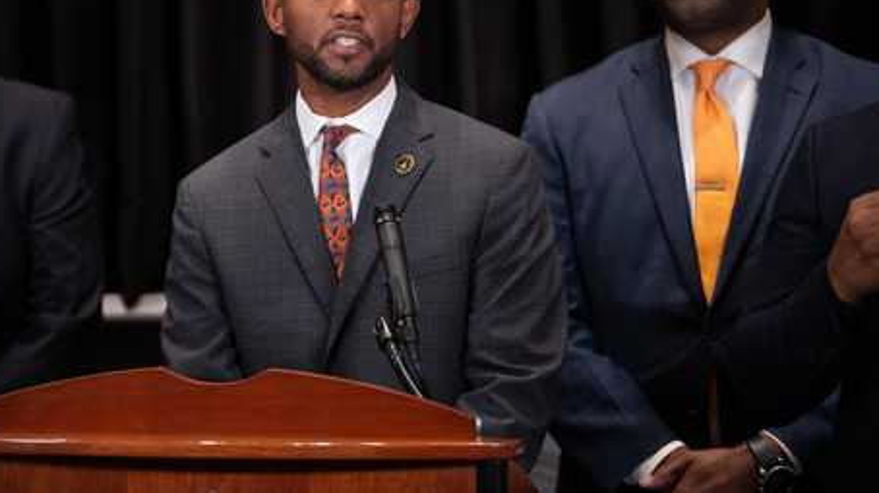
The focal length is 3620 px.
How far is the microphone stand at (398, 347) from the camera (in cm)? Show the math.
Edge pixels: (381, 312), (426, 398)
Real size parallel to the image plane ≈ 10.2 cm
Size in the image = √((426 − 381)² + (398 − 312)²) = 97 px
Depth = focal length × real size ÷ size in the image = 3620 × 10.2 ÷ 97 = 380.7 cm
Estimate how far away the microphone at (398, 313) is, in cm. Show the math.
Edge pixels: (380, 205), (405, 391)
Real size parallel to the image plane ≈ 19.7 cm
Size in the image = √((405 − 380)² + (391 − 205)²) = 188 px
Depth = focal length × real size ÷ size in the image = 3620 × 19.7 ÷ 188 = 379.3 cm
